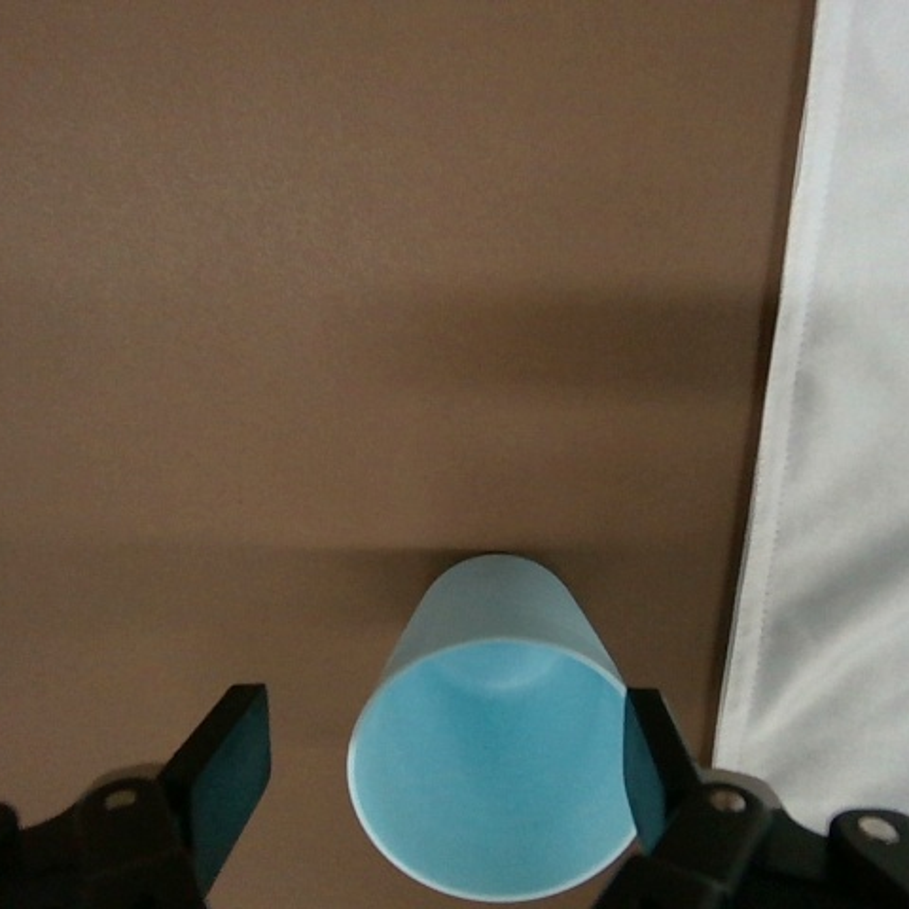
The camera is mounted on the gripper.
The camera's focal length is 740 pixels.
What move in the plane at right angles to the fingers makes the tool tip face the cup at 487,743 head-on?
0.009 meters right; 0.039 meters down.
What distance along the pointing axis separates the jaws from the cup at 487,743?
~0.079 meters.
